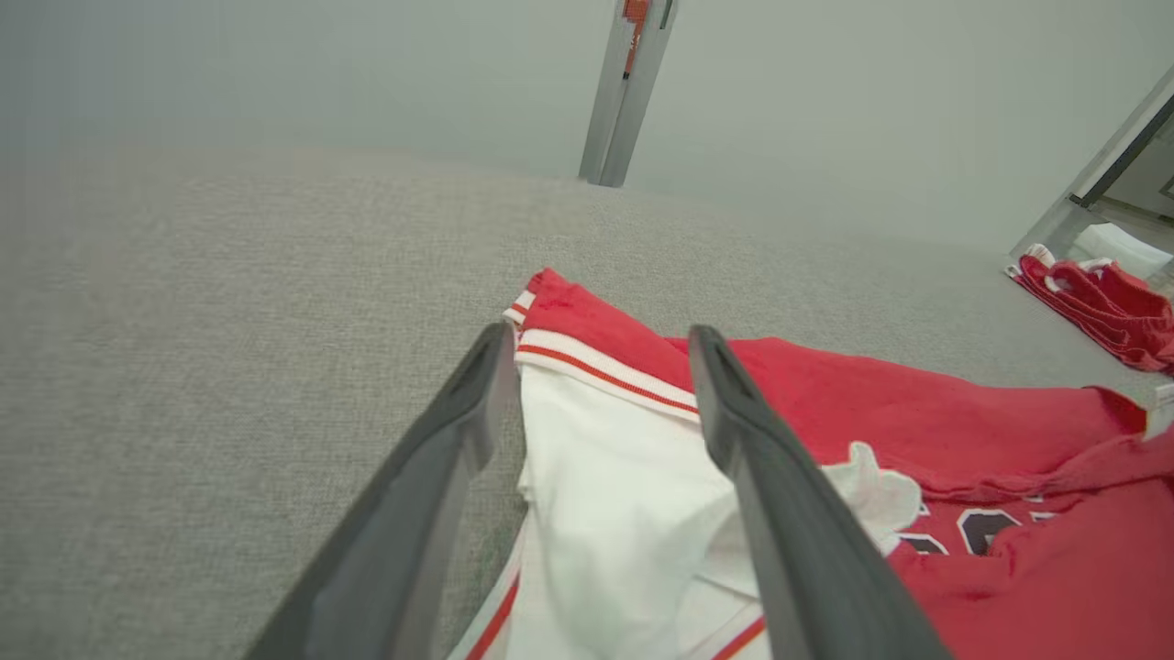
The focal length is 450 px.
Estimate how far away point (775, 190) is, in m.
0.781
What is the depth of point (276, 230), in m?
0.245
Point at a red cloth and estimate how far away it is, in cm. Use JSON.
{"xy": [1041, 580], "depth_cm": 17.8}
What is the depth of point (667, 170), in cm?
72.7
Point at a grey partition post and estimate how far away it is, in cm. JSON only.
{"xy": [625, 81], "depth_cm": 63.1}
